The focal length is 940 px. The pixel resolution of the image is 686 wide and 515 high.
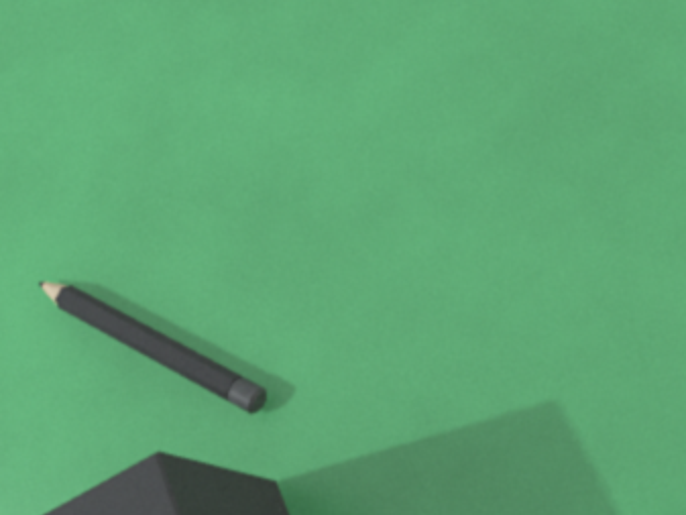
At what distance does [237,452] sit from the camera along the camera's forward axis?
268 millimetres

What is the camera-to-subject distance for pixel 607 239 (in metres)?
0.251

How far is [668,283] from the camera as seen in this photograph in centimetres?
24.2

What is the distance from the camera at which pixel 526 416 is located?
0.243 m

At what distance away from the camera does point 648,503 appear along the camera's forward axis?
0.226 metres

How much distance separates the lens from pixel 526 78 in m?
0.275

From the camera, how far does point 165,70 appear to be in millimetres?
322

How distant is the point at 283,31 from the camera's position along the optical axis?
0.310m
